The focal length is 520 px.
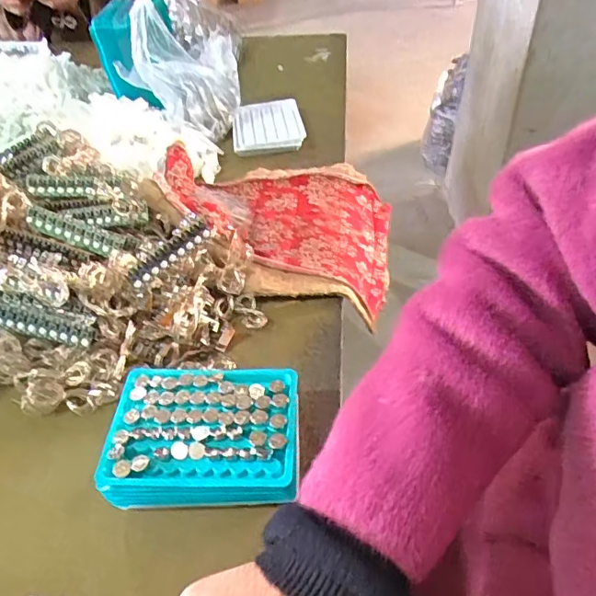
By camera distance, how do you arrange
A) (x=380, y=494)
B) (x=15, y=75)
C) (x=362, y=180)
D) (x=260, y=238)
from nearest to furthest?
(x=380, y=494) → (x=260, y=238) → (x=362, y=180) → (x=15, y=75)

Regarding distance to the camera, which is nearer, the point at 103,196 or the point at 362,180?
the point at 103,196

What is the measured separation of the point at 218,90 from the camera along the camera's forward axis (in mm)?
764

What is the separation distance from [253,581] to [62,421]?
0.866 feet

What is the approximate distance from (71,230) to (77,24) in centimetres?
87.7

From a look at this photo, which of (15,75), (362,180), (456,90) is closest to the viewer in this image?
(362,180)

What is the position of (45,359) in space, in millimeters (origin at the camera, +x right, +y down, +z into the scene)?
(-227, 55, 471)

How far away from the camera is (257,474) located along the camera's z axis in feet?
1.142

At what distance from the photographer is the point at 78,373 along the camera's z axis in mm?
448

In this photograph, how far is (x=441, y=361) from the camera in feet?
0.900

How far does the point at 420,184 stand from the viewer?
1953mm

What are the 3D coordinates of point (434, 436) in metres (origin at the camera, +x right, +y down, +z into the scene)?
(0.066, 0.067, 0.255)

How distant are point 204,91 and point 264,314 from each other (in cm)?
40.3

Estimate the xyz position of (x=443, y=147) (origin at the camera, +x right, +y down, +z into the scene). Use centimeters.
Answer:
(55.1, -56.8, 198.2)

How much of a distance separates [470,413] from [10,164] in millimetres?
599

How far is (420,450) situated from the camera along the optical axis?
0.253 metres

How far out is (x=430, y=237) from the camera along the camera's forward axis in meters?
1.678

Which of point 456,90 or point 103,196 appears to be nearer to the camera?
point 103,196

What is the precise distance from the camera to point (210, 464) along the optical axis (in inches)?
13.89

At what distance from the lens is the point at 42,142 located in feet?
2.019

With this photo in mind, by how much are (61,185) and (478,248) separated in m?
0.448

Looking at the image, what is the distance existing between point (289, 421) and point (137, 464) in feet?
0.349

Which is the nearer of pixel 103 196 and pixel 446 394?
pixel 446 394
